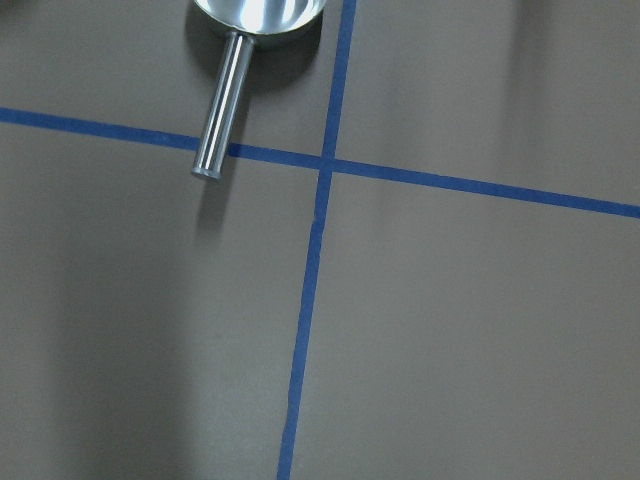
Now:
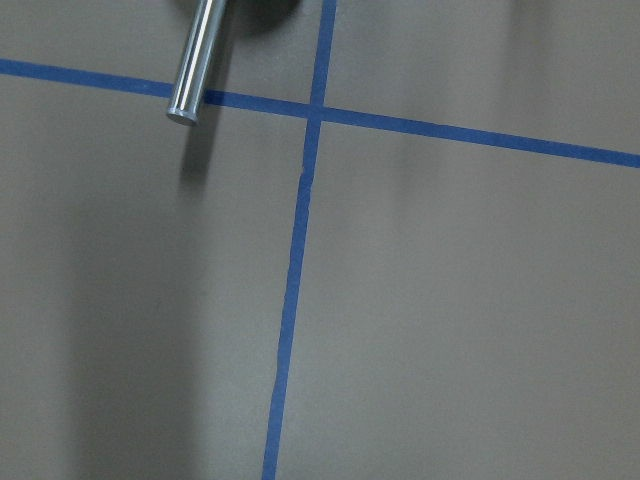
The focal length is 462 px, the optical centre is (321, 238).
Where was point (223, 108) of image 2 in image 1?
[239, 159]
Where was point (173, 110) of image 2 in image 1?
[198, 169]
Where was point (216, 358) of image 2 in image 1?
[229, 401]
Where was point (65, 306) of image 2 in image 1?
[81, 352]
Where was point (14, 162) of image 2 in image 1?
[34, 211]
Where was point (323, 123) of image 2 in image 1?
[334, 174]
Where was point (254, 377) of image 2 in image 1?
[266, 419]
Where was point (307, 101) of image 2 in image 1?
[319, 153]
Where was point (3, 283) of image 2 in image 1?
[20, 330]
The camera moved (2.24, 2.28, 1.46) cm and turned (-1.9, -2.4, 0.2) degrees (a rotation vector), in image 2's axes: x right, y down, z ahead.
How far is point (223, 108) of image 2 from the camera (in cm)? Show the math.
Same point in image 1: (239, 159)
Lens distortion: small
With the camera's turn undone = (239, 159) rotated by (1.9, 2.4, -0.2) degrees = (258, 144)
Shift in y = 144 - 108 = 36 px
Pixels from centre = 144 - 238 = -94 px
Depth = (focal length * move down - pixels from centre * move ahead) / shift = (462 * 2.28 - (-94) * 1.46) / 36 = (1053.36 - (-137.24)) / 36 = 1190.6 / 36 = 33.1 cm
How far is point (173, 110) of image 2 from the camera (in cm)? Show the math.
Same point in image 1: (198, 169)
Lens distortion: small
With the camera's turn undone = (198, 169) rotated by (1.9, 2.4, -0.2) degrees = (218, 154)
Shift in x = 218 - 173 = 45 px
Pixels from centre = 218 - 321 = -103 px
Depth = (focal length * move right - pixels from centre * move ahead) / shift = (462 * 2.24 - (-103) * 1.46) / 45 = (1034.88 - (-150.38)) / 45 = 1185.26 / 45 = 26.3 cm
